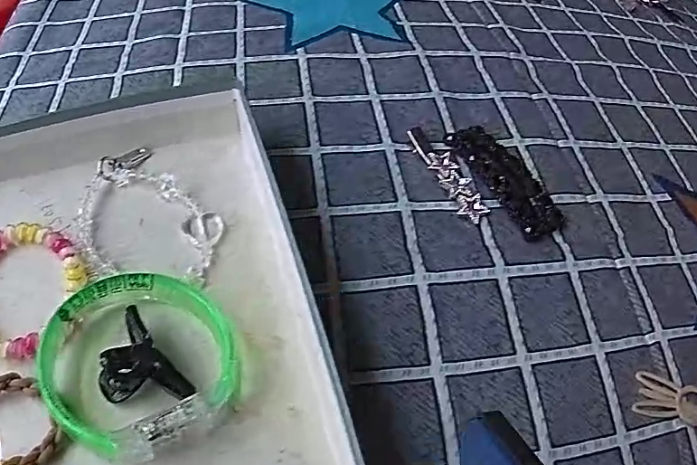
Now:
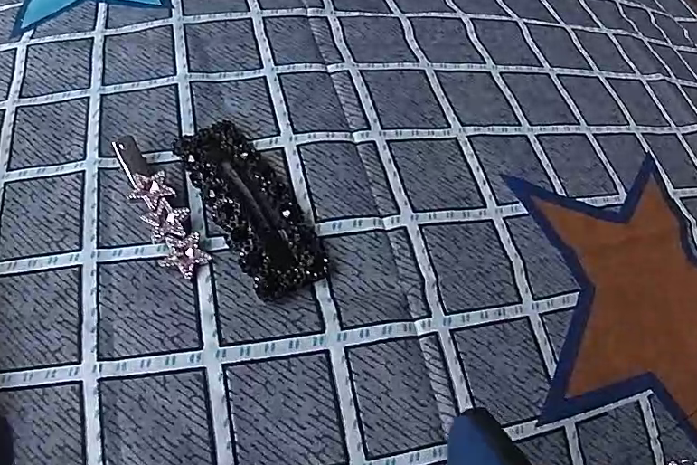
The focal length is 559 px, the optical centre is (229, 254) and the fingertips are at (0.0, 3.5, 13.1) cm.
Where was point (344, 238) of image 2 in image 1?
[566, 205]
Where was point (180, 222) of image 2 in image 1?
[467, 186]
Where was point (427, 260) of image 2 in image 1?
[616, 223]
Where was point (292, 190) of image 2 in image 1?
[530, 173]
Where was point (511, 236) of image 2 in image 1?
[663, 213]
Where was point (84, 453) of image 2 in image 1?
[424, 333]
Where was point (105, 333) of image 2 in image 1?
[426, 255]
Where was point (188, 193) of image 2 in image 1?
[462, 170]
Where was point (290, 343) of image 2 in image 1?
[546, 266]
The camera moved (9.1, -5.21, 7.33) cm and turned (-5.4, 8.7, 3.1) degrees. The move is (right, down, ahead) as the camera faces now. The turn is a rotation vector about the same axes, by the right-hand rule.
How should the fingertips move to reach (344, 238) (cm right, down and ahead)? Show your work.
In image 1: (566, 205)
Lens distortion: too large to triangulate
Depth by eye ≈ 19.6 cm
Right of the camera = (x - centre x) * depth / focal length = (344 - 229) * 19.6 / 559 = 4.0 cm
Down from the camera = (y - centre y) * depth / focal length = (238 - 254) * 19.6 / 559 = -0.6 cm
From the fingertips = (right, down, depth) - fingertips = (4.0, -0.6, 19.6) - (0.0, 3.5, 13.1) = (4.0, -4.1, 6.5) cm
Between the fingers? no
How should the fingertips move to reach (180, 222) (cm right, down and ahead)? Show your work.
In image 1: (467, 186)
Lens distortion: too large to triangulate
Depth by eye ≈ 19.7 cm
Right of the camera = (x - centre x) * depth / focal length = (180 - 229) * 19.7 / 559 = -1.7 cm
Down from the camera = (y - centre y) * depth / focal length = (222 - 254) * 19.7 / 559 = -1.1 cm
From the fingertips = (right, down, depth) - fingertips = (-1.7, -1.1, 19.7) - (0.0, 3.5, 13.1) = (-1.7, -4.6, 6.6) cm
Between the fingers? no
